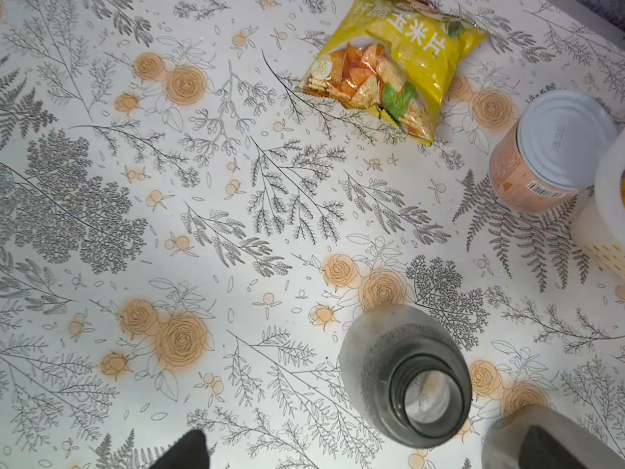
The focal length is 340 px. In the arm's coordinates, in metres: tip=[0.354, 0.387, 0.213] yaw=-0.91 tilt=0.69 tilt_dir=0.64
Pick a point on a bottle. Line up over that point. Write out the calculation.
Bottle: at (403, 363)
Where the gripper would land: (359, 373)
Error right in the image ≈ 0.018 m
Error up in the image ≈ 0.018 m
Image right, in the arm's axes = (cos(yaw), sin(yaw)) = (cos(-0.91), sin(-0.91)) = (0.614, -0.790)
Image up, in the arm's axes = (-sin(yaw), cos(yaw)) = (0.790, 0.614)
Move = error right × image right + error up × image up = 0.018 × (0.614, -0.790) + 0.018 × (0.790, 0.614) = (0.025, -0.003) m
New position = tip + move = (0.354, 0.387) + (0.025, -0.003) = (0.379, 0.384) m
Distance to move = √(0.025² + (-0.003)²) = 0.025 m
Lined up before the move (within 0.02 m)? 0.025 ≥ 0.02, so no
